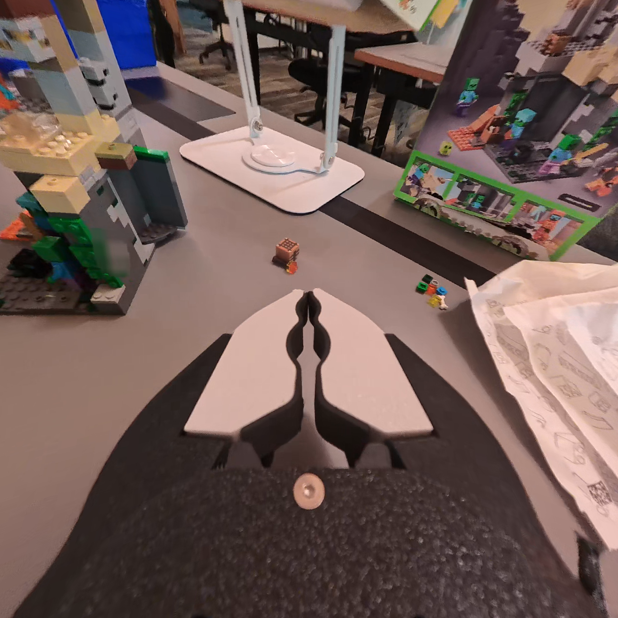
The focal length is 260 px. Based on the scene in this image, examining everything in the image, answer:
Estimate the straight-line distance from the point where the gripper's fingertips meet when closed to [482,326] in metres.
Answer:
0.142

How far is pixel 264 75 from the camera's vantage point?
129.85 inches

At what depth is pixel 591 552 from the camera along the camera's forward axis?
0.134m

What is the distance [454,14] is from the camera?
2.913 m

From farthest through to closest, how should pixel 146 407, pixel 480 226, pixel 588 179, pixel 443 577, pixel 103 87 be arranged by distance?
pixel 480 226 > pixel 588 179 > pixel 103 87 > pixel 146 407 > pixel 443 577

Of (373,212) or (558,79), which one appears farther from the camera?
(373,212)

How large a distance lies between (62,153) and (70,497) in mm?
177

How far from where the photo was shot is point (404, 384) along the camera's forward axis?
0.249 ft

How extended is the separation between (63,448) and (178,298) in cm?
11.1

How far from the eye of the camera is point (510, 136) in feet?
0.803

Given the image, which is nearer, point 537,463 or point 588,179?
point 537,463

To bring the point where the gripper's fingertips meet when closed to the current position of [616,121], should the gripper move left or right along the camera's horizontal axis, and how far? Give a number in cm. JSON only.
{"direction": "right", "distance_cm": 24.3}

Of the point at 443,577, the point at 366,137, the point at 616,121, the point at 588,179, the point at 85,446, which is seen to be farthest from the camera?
the point at 366,137

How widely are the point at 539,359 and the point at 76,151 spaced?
324 millimetres

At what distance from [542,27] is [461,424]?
318mm

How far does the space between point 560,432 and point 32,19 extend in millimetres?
357

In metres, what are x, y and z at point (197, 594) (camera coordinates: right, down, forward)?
(-0.017, 0.042, 0.038)

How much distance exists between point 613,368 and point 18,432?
35.9cm

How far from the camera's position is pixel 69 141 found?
0.489 feet

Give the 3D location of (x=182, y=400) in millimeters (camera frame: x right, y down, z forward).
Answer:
(-35, 25, 71)

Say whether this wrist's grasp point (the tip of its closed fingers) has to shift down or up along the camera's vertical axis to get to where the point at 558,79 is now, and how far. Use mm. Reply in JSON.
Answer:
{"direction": "up", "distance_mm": 178}

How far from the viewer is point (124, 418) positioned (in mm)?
152

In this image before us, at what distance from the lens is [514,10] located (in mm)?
206

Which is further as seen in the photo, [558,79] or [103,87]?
[558,79]

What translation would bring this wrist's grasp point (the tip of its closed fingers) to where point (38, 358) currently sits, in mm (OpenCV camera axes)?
(-175, 40, 23)

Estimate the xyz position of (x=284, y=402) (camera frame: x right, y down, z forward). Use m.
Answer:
(-0.007, 0.025, 0.071)

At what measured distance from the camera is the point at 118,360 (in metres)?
0.172
